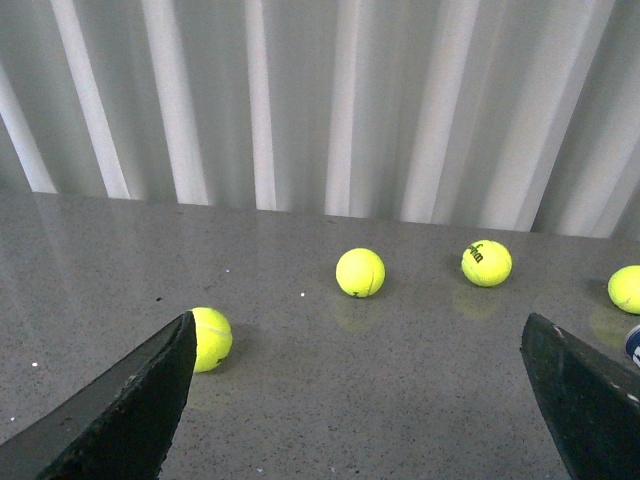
(1) What's the camera's distance to the can near (634, 345)? (in centimetres)
Solution: 47.7
(2) Does the camera see the spot at (571, 279) from a shorter distance than the spot at (486, 417)? (yes/no)
Solution: no
(3) Looking at this photo, what's the depth of the spot at (337, 60)? (in centimetres)
Solution: 61.8
(4) Could you estimate how far the spot at (119, 104) is from the camera? (in centimetres)
Solution: 71.1
(5) Camera-to-spot at (186, 233) range? (in centimetres)
Solution: 68.0
(6) How much extra distance from the camera does the spot at (137, 278) have compared with the spot at (261, 363)? (in centimetres)
Solution: 12.1
(7) Checking: how far is the can near (634, 345) from the spot at (337, 60)? (in centimetres)
Solution: 55.8
(8) In three-dimensional space, how far apart are the spot at (486, 417) and the spot at (186, 233)? (in centimetres)
Solution: 52.2
